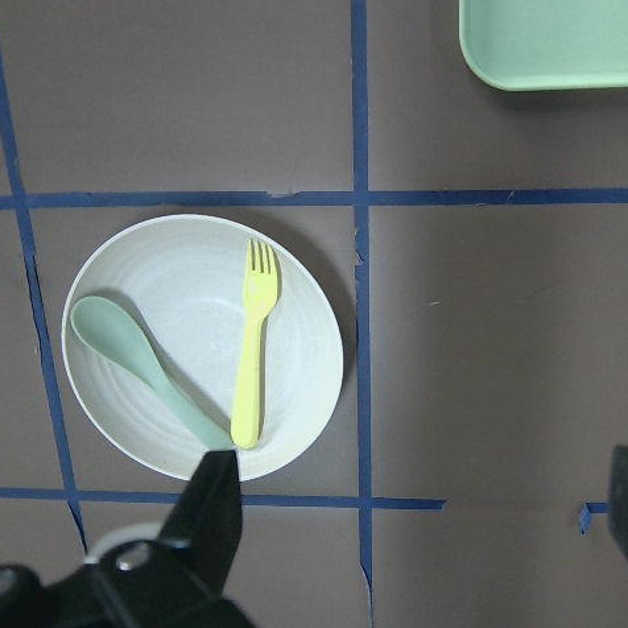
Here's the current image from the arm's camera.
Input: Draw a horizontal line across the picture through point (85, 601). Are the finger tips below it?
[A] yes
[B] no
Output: [B] no
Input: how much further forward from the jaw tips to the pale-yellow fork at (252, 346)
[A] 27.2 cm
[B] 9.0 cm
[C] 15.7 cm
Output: [A] 27.2 cm
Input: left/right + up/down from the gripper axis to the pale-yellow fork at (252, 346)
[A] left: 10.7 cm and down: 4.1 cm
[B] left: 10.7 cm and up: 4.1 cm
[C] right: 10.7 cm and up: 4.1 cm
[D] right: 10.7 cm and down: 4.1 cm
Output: [A] left: 10.7 cm and down: 4.1 cm
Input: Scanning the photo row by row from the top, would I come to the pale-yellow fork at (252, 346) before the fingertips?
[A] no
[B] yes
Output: [B] yes
